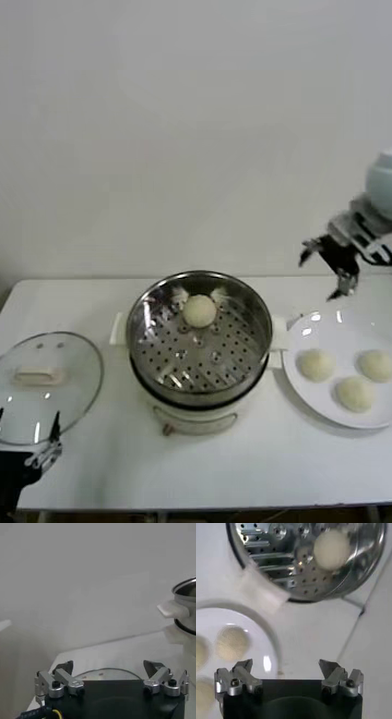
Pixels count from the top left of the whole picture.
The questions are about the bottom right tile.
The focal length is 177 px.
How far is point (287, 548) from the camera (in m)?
0.339
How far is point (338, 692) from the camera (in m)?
0.154
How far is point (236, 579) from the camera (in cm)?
46.3
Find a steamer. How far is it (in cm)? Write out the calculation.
Pixel: (361, 559)
Edges: (239, 562), (378, 562)
Size in the image = 378 − 239 = 139 px
Real size ≈ 25.1 cm
Depth = focal length × real size ÷ size in the image = 177 × 25.1 ÷ 139 = 32.0 cm
